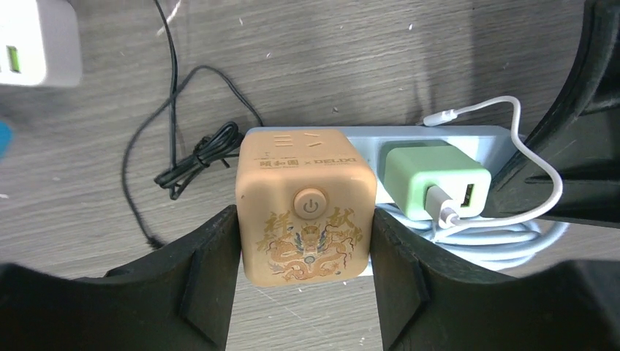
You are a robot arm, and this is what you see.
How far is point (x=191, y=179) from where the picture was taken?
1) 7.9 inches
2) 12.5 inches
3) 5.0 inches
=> 1
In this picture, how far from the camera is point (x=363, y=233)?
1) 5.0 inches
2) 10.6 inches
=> 1
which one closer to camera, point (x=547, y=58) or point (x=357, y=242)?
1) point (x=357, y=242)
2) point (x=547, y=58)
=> 1
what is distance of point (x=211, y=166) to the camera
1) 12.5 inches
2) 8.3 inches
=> 2
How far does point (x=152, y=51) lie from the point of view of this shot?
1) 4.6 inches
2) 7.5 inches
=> 2
